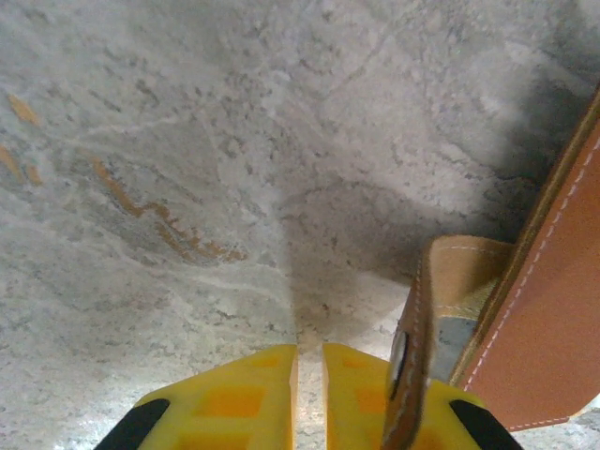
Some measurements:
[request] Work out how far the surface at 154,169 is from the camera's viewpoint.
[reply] 7 centimetres
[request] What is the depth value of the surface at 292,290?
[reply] 8 centimetres
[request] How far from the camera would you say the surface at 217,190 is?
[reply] 7 centimetres
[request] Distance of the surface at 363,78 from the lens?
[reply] 7 centimetres
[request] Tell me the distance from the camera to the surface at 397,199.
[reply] 8 centimetres
